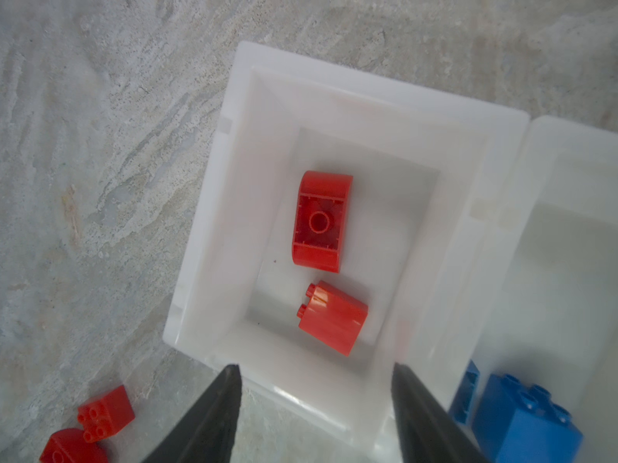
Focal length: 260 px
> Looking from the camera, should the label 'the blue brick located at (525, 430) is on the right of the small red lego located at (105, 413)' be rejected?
No.
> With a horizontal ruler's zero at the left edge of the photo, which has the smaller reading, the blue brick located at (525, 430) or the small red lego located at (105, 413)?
The small red lego.
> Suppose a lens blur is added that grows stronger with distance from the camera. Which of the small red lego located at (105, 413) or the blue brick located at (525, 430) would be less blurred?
The blue brick.
